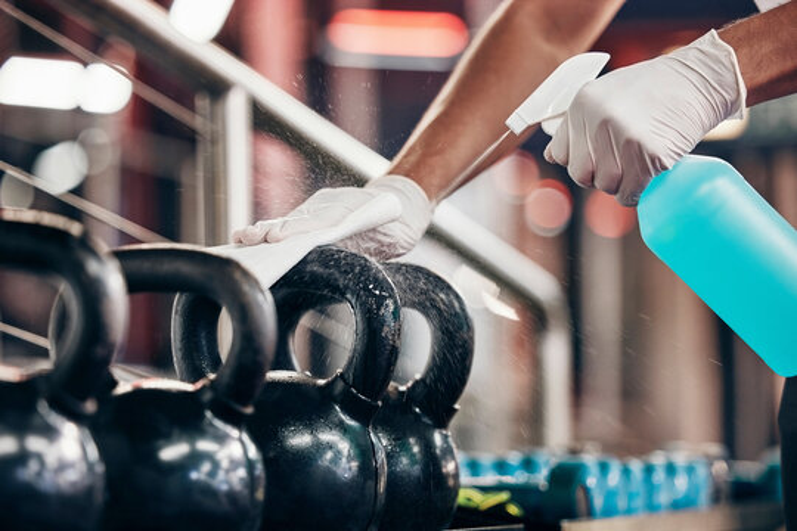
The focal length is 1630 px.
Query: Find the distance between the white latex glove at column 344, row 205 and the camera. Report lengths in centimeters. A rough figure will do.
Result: 142
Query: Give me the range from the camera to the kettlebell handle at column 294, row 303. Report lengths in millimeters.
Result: 1367
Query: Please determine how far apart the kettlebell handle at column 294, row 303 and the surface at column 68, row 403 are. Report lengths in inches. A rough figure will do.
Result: 14
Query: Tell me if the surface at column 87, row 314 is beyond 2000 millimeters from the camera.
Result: Nope
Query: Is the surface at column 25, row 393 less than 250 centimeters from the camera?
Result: Yep
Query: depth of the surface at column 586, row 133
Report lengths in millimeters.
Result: 1395
